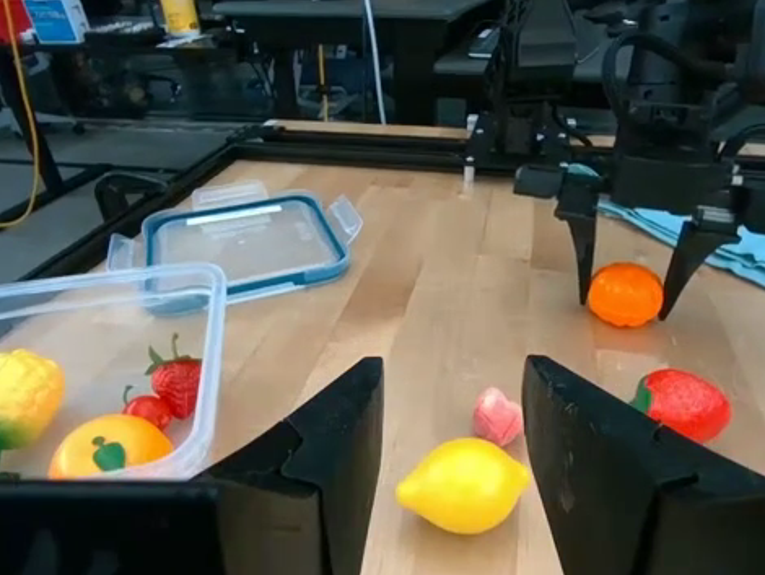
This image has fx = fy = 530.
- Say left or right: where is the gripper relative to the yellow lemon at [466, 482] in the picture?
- Left
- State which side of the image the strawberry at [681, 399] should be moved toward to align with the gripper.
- Left
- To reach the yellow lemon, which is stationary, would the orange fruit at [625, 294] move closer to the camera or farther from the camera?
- Closer
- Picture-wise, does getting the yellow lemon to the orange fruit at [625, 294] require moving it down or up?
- Up
